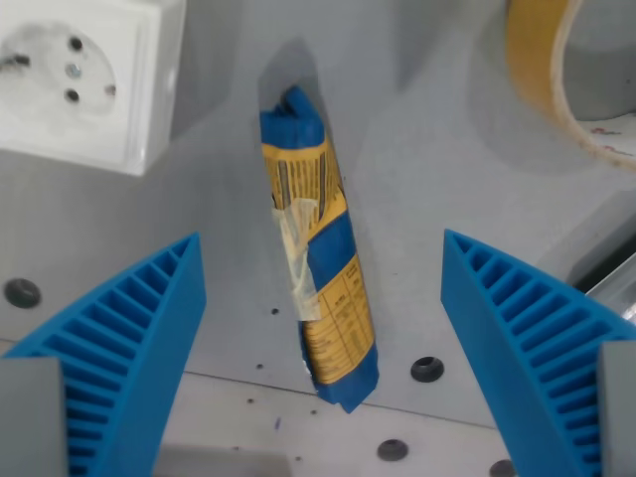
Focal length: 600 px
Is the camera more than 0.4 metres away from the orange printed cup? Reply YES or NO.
I can't see the orange printed cup here.
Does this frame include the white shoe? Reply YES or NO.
NO.
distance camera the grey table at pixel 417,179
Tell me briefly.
0.274 metres.
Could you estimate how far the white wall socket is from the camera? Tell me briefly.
Somewhere near 0.217 metres.
